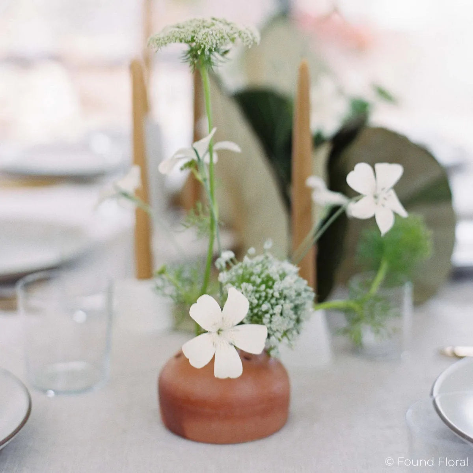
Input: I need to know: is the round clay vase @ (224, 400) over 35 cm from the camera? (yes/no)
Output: Yes
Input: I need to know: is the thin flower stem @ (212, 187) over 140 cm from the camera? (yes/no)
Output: No
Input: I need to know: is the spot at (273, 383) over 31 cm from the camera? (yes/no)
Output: Yes
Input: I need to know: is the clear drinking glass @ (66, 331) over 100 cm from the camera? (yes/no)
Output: No
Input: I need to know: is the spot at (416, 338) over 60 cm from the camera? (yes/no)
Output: Yes
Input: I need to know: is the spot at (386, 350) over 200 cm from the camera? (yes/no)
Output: No
